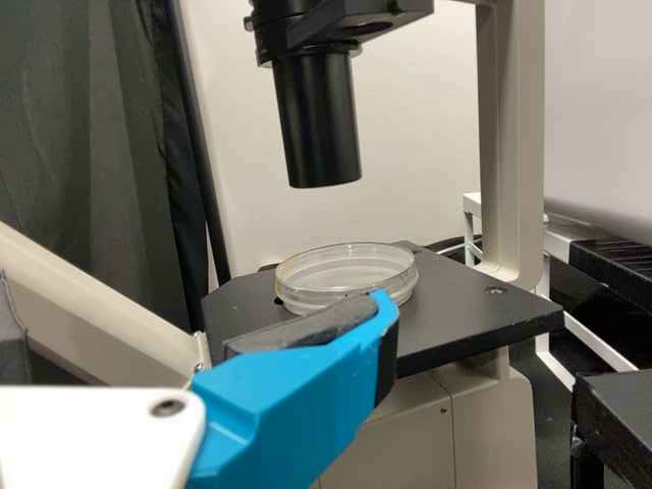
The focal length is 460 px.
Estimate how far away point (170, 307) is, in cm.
99.2
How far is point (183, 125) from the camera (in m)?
0.942
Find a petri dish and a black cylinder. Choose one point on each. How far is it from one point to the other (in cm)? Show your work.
Petri dish: pixel (324, 275), depth ≈ 29.4 cm
Black cylinder: pixel (313, 82), depth ≈ 24.0 cm
Gap across the image ≈ 10.5 cm
Depth gap = 29.4 − 24.0 = 5.4 cm
Distance = √(gap across the image² + depth gap²) = √(10.5² + 5.4²) = 11.8 cm
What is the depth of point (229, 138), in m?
0.996
